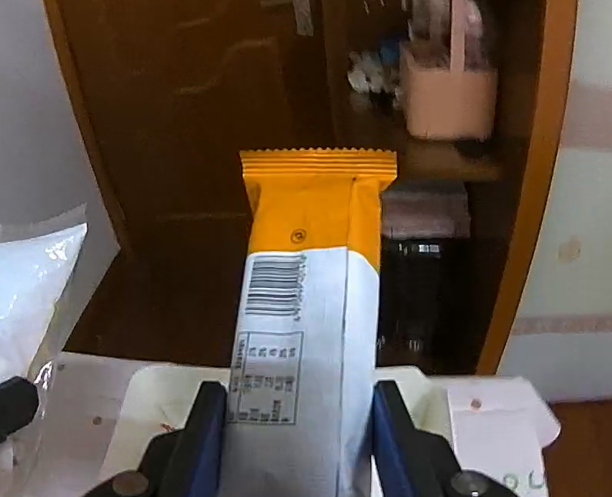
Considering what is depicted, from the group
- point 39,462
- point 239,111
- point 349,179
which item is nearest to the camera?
point 349,179

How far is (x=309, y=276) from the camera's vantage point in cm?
12.2

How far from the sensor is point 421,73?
2.654 feet

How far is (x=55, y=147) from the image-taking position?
1.33 m

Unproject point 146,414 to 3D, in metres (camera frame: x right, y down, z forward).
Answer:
(-0.167, 0.173, 0.452)

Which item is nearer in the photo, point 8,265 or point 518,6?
point 8,265

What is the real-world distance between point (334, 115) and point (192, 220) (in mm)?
663

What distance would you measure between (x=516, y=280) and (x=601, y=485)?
0.67m

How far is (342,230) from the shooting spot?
128 mm

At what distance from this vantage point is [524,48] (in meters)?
0.65

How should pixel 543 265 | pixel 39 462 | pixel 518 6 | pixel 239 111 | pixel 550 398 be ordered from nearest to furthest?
pixel 39 462
pixel 518 6
pixel 543 265
pixel 550 398
pixel 239 111

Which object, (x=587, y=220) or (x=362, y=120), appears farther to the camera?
(x=362, y=120)

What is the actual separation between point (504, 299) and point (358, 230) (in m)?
0.88

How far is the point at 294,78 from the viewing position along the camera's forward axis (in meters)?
1.32

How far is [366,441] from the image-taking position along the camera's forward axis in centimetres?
10.1

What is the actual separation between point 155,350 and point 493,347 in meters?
1.02

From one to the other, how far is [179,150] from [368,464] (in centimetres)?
152.1

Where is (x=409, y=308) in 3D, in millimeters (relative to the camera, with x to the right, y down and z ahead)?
(287, 165, 1282)

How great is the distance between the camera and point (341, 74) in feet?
4.18

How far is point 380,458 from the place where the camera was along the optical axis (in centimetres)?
9.6

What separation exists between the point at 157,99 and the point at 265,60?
0.38 metres

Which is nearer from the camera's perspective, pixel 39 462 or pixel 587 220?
pixel 39 462

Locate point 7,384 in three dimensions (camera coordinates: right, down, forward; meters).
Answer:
(-0.103, 0.046, 0.134)
